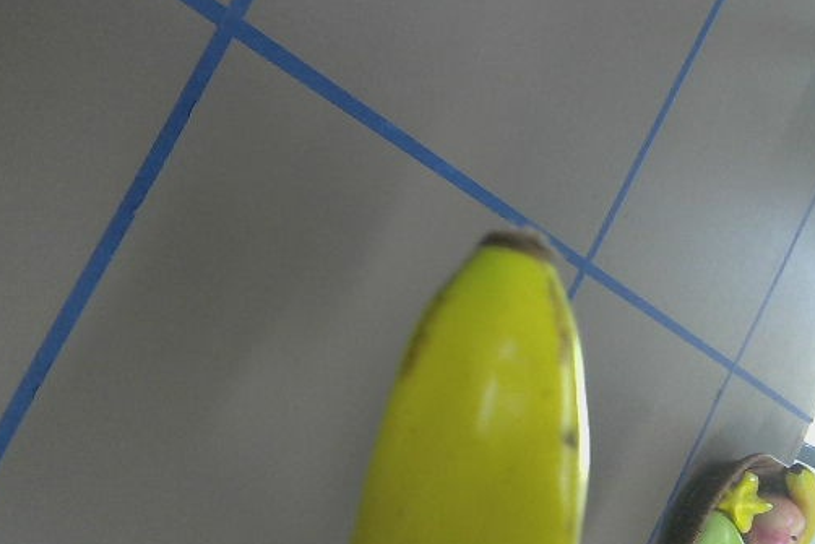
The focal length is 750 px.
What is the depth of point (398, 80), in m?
0.451
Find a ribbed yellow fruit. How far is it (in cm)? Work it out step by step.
Location: (478, 471)
Opposite edges: (390, 401), (587, 425)
Size in pixels = sqrt((587 - 390)**2 + (425 - 401)**2) = 198 px
Physical size ~ 3.4 cm
Depth = focal length * physical size / size in pixels = 750 * 3.4 / 198 = 12.9 cm
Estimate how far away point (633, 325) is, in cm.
71.6
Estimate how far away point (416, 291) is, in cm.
51.3
